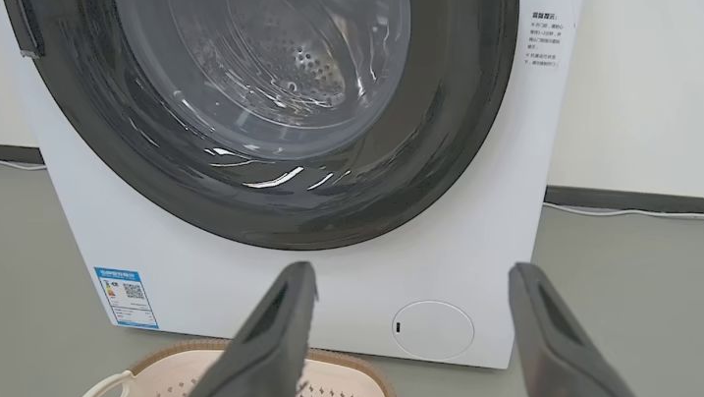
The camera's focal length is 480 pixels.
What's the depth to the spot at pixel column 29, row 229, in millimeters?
Roughly 1204 mm
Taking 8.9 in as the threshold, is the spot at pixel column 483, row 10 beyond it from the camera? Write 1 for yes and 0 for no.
1
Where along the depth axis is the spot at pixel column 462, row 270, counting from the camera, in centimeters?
Roughly 63.3 cm
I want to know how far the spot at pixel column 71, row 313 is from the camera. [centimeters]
Roughly 91.1 cm
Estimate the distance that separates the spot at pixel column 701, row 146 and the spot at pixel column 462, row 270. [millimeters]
Roughly 941 mm
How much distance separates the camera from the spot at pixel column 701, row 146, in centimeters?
Roughly 115.9 cm
